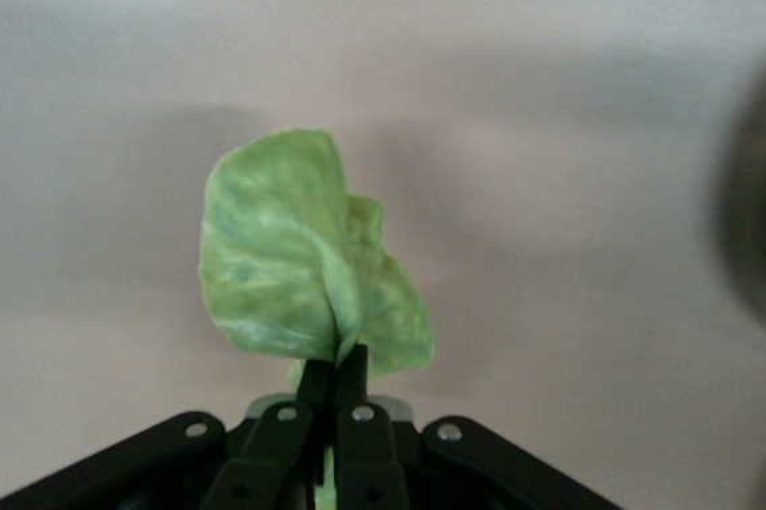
Q: Estimate how far from the lens the green wrinkly lettuce seen at 302,281 is. Answer in centimetres. Return JSON.
A: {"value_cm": 14.8}
Q: How wide does the hand have to open to take the green wrinkly lettuce seen at 302,281 in centimetres? Return JSON.
A: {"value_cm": 5.7}
